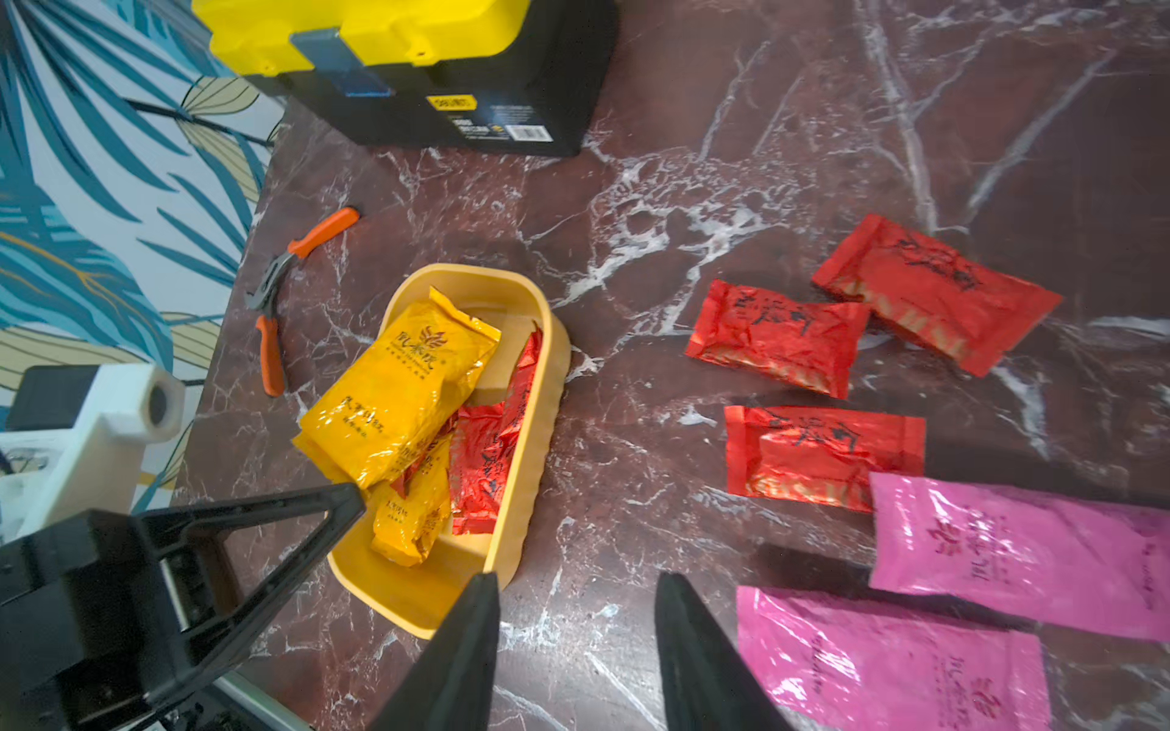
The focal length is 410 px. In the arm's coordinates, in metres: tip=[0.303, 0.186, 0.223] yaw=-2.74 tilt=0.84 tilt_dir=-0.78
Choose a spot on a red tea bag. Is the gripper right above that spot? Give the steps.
Red tea bag: at (765, 333)
Spot straight below the gripper: (695, 528)
Offset right in the image ≈ 0.056 m
Offset up in the image ≈ 0.112 m
Image right, in the arm's axes = (cos(yaw), sin(yaw)) = (cos(-2.74), sin(-2.74)) = (-0.920, -0.391)
Image up, in the arm's axes = (-sin(yaw), cos(yaw)) = (0.391, -0.920)
Move = offset right × image right + offset up × image up = 0.056 × (-0.920, -0.391) + 0.112 × (0.391, -0.920) = (-0.008, -0.125) m
Goal = tip + move = (0.303, 0.186) + (-0.008, -0.125) = (0.295, 0.061) m
Length of the move = √((-0.008)² + (-0.125)²) = 0.125 m
Lined up (within 0.02 m)? 0.125 ≥ 0.02, so no
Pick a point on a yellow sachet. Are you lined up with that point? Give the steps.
Yellow sachet: at (375, 420)
Spot straight below the gripper: (695, 528)
Offset right in the image ≈ -0.140 m
Offset up in the image ≈ 0.054 m
Image right, in the arm's axes = (cos(yaw), sin(yaw)) = (cos(-2.74), sin(-2.74)) = (-0.920, -0.391)
Image up, in the arm's axes = (-sin(yaw), cos(yaw)) = (0.391, -0.920)
Move = offset right × image right + offset up × image up = -0.140 × (-0.920, -0.391) + 0.054 × (0.391, -0.920) = (0.150, 0.005) m
Goal = tip + move = (0.303, 0.186) + (0.150, 0.005) = (0.453, 0.191) m
Length of the move = √(0.150² + 0.005²) = 0.150 m
Lined up (within 0.02 m)? 0.150 ≥ 0.02, so no
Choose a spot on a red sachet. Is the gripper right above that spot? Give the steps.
Red sachet: at (952, 306)
Spot straight below the gripper: (695, 528)
Offset right in the image ≈ 0.152 m
Offset up in the image ≈ 0.116 m
Image right, in the arm's axes = (cos(yaw), sin(yaw)) = (cos(-2.74), sin(-2.74)) = (-0.920, -0.391)
Image up, in the arm's axes = (-sin(yaw), cos(yaw)) = (0.391, -0.920)
Move = offset right × image right + offset up × image up = 0.152 × (-0.920, -0.391) + 0.116 × (0.391, -0.920) = (-0.094, -0.166) m
Goal = tip + move = (0.303, 0.186) + (-0.094, -0.166) = (0.209, 0.020) m
Length of the move = √((-0.094)² + (-0.166)²) = 0.191 m
Lined up (within 0.02 m)? 0.191 ≥ 0.02, so no
